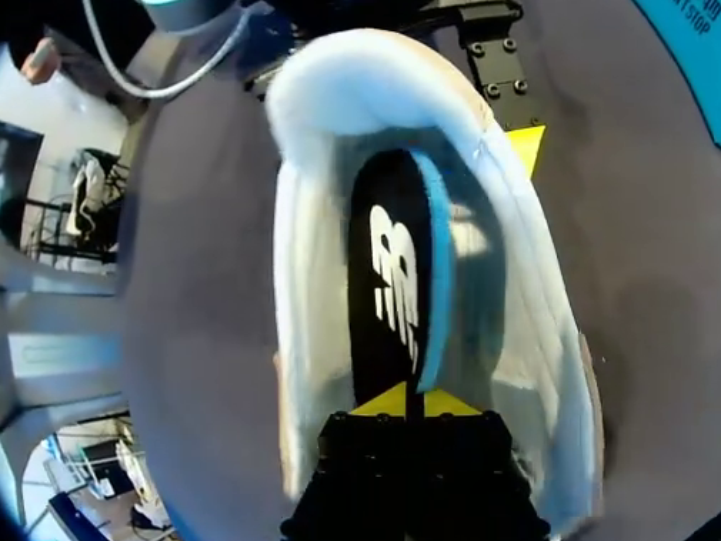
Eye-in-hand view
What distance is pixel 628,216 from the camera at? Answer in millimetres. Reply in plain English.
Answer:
Seen from the camera, pixel 628,216 lies at a depth of 119 mm.
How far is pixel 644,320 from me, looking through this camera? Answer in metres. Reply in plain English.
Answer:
From the lens, pixel 644,320 is about 0.111 m away.
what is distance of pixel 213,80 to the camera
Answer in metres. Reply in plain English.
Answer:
From where the picture was taken, pixel 213,80 is about 0.265 m away.
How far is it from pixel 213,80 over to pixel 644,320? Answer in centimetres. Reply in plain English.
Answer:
Pixel 644,320 lies at a distance from pixel 213,80 of about 44.3 cm.
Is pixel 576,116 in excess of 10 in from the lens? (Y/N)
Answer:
N
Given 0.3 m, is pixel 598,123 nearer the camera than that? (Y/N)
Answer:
Y
